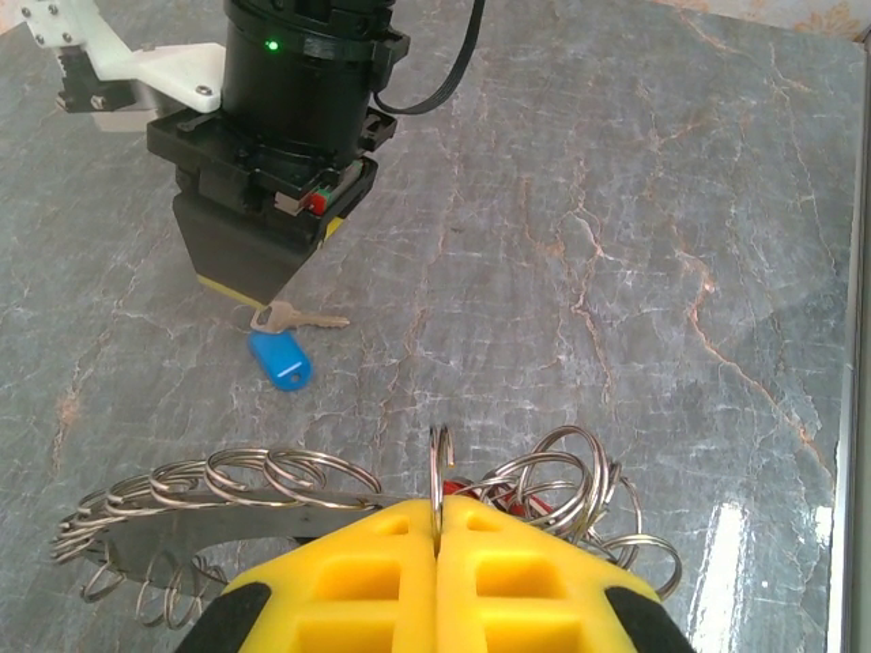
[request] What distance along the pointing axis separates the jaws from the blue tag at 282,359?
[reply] 177 millimeters
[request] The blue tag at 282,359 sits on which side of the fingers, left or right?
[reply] left
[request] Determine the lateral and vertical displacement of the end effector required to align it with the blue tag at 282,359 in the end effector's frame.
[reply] left by 81 millimeters, down by 66 millimeters
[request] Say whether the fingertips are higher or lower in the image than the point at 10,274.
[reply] lower
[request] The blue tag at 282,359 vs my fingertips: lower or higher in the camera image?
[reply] higher
